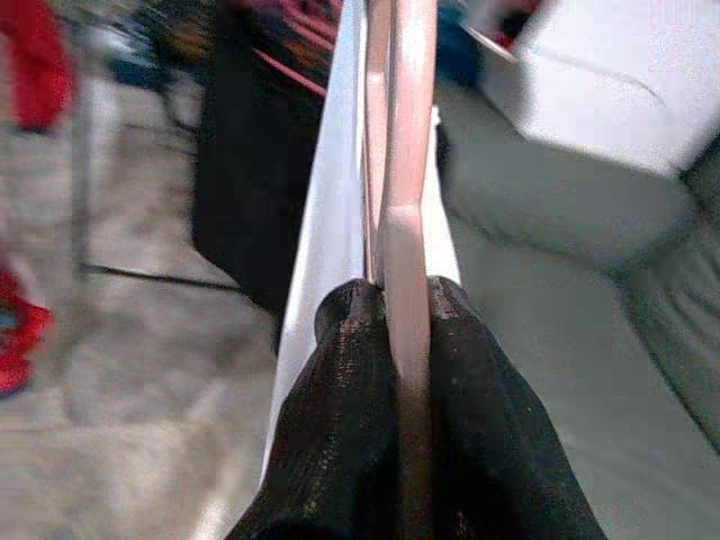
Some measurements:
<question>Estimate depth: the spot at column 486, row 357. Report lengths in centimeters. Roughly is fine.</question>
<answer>6 centimeters, roughly.</answer>
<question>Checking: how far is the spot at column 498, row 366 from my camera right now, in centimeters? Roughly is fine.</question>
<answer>6 centimeters or so.</answer>
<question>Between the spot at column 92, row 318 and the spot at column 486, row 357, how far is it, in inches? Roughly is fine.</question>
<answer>approx 44 inches</answer>
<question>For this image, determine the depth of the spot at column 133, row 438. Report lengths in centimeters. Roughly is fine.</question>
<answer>Maybe 82 centimeters.</answer>
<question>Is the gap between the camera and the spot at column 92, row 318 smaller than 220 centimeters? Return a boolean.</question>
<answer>true</answer>
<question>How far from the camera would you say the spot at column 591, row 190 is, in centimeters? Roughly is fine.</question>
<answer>It's roughly 80 centimeters from the lens.</answer>
